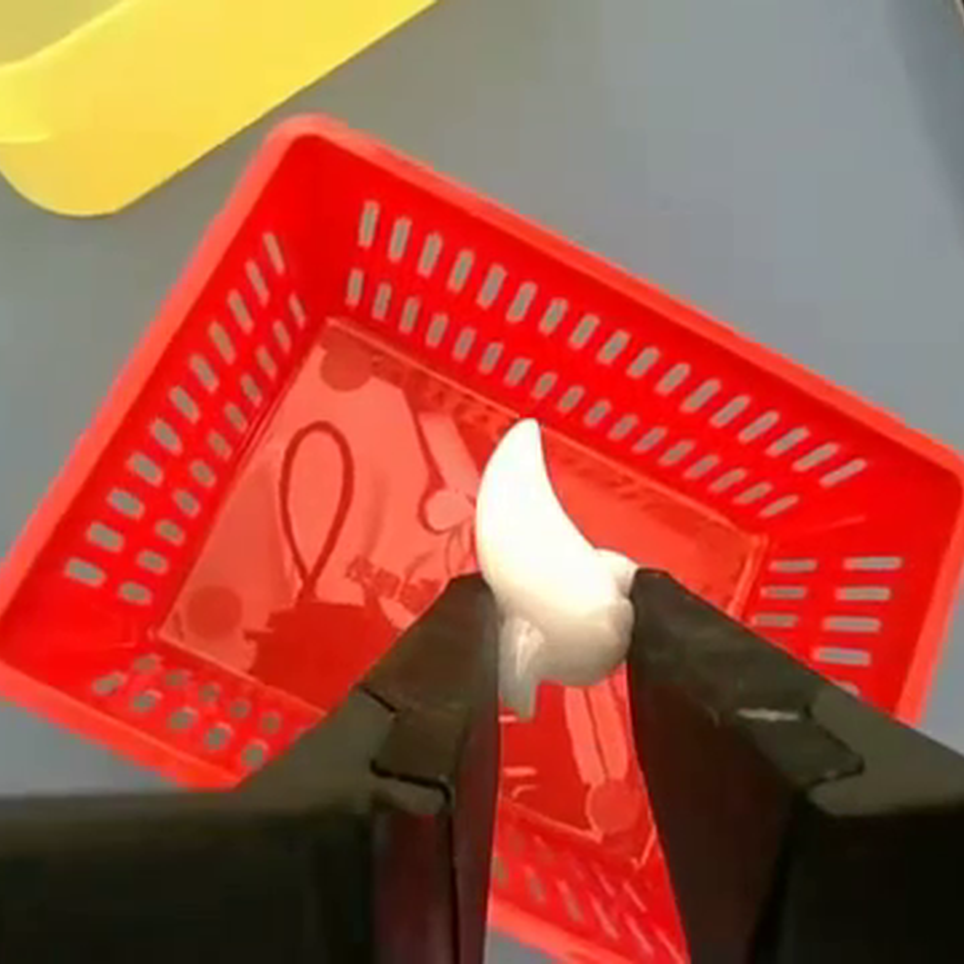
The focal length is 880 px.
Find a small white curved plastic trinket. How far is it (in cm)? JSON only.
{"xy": [539, 558], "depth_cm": 10.3}
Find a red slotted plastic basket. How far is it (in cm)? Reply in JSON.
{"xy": [156, 536], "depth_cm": 17.2}
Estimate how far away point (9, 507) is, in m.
0.192
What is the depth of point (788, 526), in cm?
20.5
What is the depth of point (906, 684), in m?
0.159
